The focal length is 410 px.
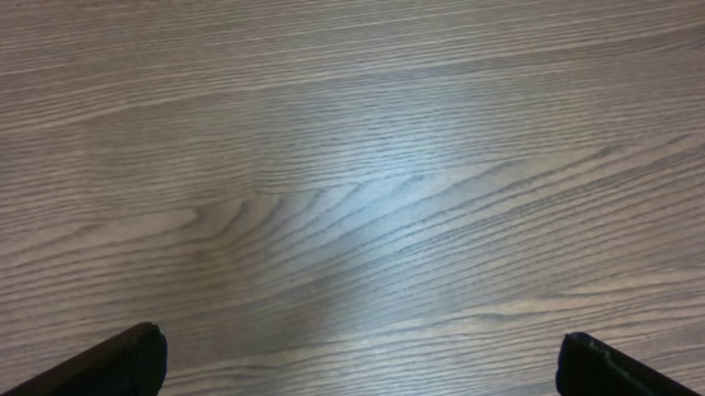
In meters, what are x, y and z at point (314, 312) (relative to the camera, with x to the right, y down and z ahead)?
(-0.030, 0.093, 0.334)

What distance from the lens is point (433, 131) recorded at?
352 millimetres

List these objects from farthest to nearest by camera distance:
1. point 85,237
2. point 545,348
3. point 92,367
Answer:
point 545,348 > point 85,237 > point 92,367

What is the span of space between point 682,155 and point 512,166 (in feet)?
0.55

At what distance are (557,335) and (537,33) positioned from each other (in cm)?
26.9

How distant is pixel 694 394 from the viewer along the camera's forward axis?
6.3cm

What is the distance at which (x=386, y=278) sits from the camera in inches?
13.40

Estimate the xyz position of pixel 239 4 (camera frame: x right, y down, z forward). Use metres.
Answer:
(-0.093, -0.161, 0.345)

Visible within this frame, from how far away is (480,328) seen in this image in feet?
1.13

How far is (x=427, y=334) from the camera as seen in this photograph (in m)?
0.34

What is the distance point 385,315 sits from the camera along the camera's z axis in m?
0.34

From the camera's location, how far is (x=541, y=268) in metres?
0.35

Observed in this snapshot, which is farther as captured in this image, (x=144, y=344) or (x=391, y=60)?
(x=391, y=60)

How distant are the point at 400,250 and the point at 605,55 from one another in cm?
26.2

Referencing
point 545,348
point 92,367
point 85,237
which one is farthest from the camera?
point 545,348

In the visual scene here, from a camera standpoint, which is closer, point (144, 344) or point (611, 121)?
point (144, 344)

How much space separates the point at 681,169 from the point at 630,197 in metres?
0.06

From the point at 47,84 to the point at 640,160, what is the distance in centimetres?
50.7

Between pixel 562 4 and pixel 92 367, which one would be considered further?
pixel 562 4

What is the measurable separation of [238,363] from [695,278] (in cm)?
41.1

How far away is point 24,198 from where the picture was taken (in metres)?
0.32

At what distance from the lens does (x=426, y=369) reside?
338 millimetres

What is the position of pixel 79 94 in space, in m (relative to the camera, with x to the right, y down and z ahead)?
(-0.215, -0.082, 0.330)
